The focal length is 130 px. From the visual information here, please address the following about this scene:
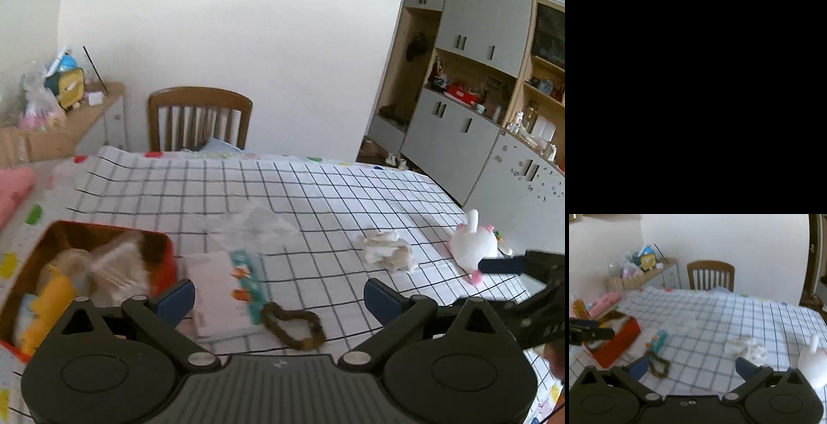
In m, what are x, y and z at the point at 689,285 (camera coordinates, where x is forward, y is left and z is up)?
(1.353, 0.089, 0.340)

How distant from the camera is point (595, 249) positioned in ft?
2.179

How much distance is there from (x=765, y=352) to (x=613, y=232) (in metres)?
1.266

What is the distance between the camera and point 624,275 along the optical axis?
793 millimetres

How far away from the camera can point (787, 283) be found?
1031 mm

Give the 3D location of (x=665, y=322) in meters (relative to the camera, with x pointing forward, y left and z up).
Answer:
(0.457, 0.112, -0.012)

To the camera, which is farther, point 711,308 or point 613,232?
point 613,232

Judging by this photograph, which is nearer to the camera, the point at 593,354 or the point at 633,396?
the point at 633,396

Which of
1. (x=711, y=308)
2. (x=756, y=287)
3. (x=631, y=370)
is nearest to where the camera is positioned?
(x=631, y=370)

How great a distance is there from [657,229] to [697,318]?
1.136 m

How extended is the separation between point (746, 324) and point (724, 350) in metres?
0.134

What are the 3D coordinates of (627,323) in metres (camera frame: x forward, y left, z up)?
(0.396, 0.230, -0.014)

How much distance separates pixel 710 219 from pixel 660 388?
48.01 inches

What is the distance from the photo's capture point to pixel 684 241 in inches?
43.11

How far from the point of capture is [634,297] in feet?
2.203

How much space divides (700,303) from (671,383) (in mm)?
351

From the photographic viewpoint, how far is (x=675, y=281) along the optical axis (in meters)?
1.234

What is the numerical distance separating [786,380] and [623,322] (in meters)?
0.427

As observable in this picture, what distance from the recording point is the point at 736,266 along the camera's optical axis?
1112 millimetres

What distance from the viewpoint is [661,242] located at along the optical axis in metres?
1.140

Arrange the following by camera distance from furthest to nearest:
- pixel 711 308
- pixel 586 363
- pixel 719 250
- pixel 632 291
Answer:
pixel 719 250 → pixel 632 291 → pixel 711 308 → pixel 586 363

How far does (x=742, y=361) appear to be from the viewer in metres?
0.112

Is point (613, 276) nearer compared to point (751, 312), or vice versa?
point (751, 312)
